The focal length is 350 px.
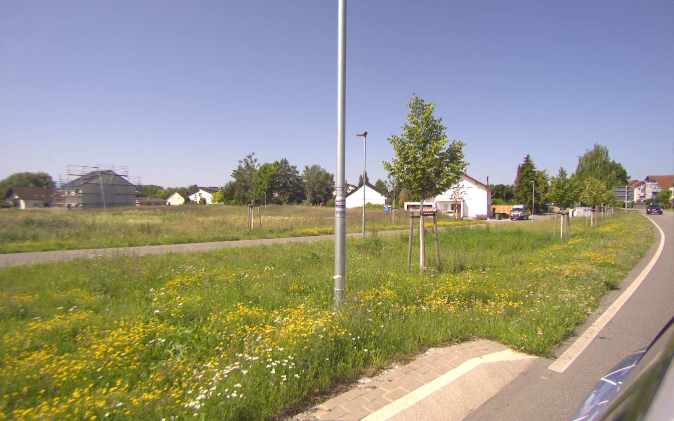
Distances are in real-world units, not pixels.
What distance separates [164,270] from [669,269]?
12.2 m

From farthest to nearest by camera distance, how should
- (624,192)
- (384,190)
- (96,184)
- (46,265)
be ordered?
(96,184), (624,192), (384,190), (46,265)

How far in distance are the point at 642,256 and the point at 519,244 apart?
638 centimetres

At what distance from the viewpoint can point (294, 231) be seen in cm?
2006

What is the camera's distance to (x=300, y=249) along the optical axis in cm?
1335

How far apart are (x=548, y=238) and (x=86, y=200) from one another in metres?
81.8

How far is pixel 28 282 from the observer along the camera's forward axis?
6711mm

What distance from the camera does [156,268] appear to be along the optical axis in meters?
7.53

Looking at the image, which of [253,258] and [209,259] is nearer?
[209,259]

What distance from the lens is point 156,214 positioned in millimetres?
49810

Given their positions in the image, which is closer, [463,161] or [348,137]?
[348,137]

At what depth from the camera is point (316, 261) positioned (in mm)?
10767

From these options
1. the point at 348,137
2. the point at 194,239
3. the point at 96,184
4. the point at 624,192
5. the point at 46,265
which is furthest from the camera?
the point at 96,184

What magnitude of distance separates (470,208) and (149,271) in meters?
64.1

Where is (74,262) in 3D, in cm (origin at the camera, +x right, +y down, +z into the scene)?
(-542, 113, 731)

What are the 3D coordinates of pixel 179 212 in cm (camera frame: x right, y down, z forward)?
(-2441, 90, 5573)

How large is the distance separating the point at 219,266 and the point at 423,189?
18.3 ft

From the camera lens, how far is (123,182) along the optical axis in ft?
257

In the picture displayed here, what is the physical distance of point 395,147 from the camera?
29.7 ft

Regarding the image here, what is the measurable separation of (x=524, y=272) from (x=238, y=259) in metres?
7.50

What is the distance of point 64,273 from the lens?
7.17 m

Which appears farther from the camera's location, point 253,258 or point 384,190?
point 384,190

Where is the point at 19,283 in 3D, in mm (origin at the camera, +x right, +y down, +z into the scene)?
(-5797, 1372, 6446)
